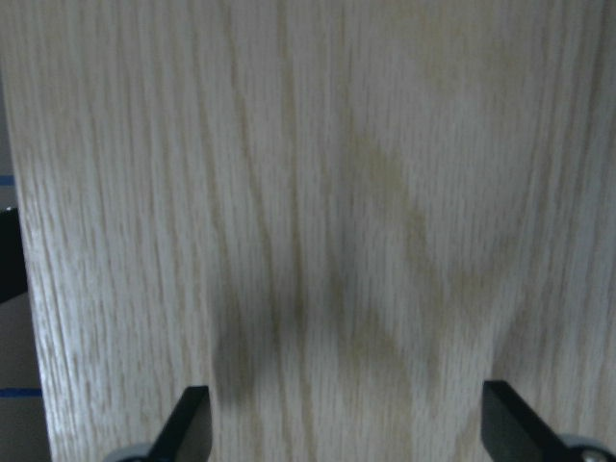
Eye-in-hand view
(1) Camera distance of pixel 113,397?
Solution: About 16.8 centimeters from the camera.
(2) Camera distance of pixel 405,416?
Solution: About 17.1 centimeters from the camera.
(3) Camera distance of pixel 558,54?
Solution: About 15.0 centimeters from the camera.
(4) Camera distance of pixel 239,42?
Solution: About 14.7 centimeters from the camera.
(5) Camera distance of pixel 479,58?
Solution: About 15.0 centimeters from the camera.
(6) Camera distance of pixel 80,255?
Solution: About 15.8 centimeters from the camera.
